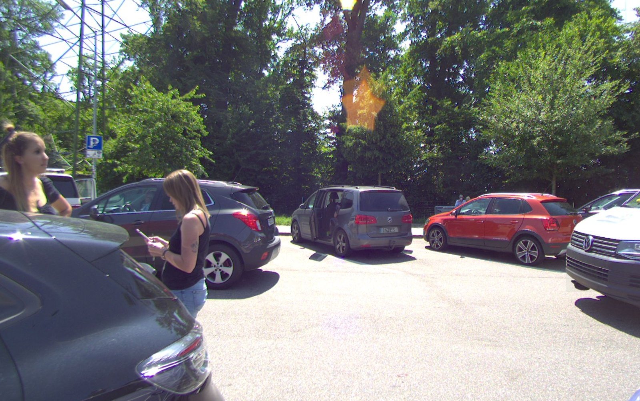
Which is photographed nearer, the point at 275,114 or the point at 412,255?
the point at 412,255

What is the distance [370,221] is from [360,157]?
10.6 m

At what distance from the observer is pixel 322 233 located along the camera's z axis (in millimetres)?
9916

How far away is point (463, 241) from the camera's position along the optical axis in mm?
9553

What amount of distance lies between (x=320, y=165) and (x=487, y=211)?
22825 mm

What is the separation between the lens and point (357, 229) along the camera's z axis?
8.75 meters

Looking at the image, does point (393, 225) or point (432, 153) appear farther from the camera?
point (432, 153)

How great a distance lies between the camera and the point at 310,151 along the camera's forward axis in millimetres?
27814

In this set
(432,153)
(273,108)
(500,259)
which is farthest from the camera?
(273,108)

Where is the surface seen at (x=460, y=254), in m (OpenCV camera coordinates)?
(3.39, 1.24, 9.43)

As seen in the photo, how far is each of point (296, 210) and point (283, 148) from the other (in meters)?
16.5

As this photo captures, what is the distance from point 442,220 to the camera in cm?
1009

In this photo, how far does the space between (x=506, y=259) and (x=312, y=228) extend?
14.6 feet

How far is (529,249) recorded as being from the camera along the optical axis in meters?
8.17

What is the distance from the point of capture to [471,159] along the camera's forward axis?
2366 cm

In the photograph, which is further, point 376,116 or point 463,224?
point 376,116

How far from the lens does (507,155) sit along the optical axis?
680 inches

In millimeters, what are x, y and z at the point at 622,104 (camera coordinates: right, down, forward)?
(16241, -4956, 20601)

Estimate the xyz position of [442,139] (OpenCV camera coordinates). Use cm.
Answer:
(766, -366, 2441)

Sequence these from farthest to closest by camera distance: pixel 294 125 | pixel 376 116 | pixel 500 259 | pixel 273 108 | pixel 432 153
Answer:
1. pixel 294 125
2. pixel 273 108
3. pixel 432 153
4. pixel 376 116
5. pixel 500 259

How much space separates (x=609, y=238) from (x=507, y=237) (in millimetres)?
3989

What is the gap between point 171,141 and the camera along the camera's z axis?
59.1 ft

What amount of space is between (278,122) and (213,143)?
199 inches
